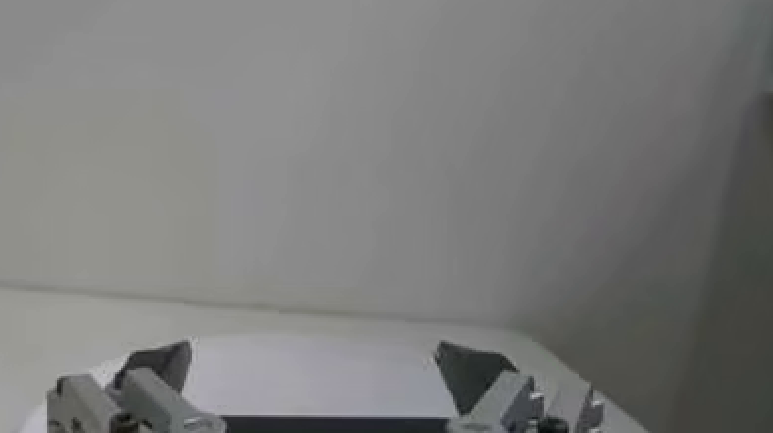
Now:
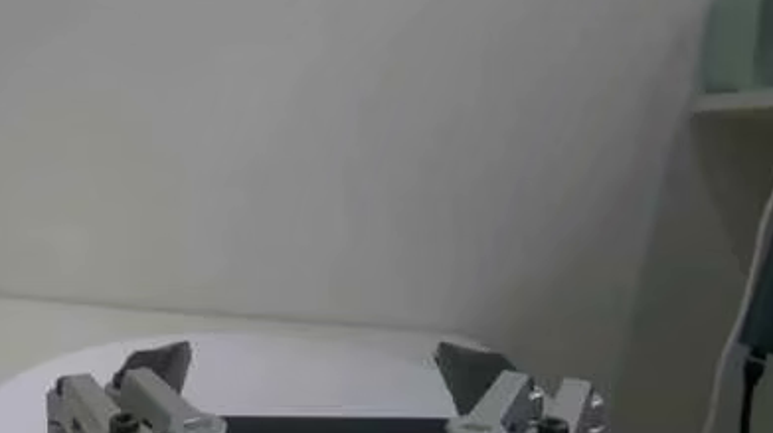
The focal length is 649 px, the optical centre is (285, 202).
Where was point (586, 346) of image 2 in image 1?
[647, 343]
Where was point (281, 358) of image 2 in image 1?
[329, 362]
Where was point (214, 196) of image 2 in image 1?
[259, 192]
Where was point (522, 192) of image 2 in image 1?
[580, 183]
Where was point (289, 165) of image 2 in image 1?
[335, 159]
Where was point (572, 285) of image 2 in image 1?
[632, 280]
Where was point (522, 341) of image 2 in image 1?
[579, 337]
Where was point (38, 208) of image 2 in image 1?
[84, 206]
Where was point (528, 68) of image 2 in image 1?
[587, 53]
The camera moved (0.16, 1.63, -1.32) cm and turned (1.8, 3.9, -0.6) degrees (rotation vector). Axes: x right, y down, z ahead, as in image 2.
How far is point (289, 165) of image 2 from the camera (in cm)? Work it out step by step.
In image 1: (335, 159)
Lens distortion: small
Corrected for the turn = (335, 159) rotated by (-1.8, -3.9, 0.6) degrees = (291, 180)
Disparity in y = 180 − 165 = 15 px
Pixels from centre = 180 − 202 = -22 px
Depth = (focal length × move down − pixels from centre × move ahead) / disparity = (649 × 1.63 − (-22) × (-1.32)) / 15 = (1057.87 − 29.04) / 15 = 1028.83 / 15 = 68.6 cm
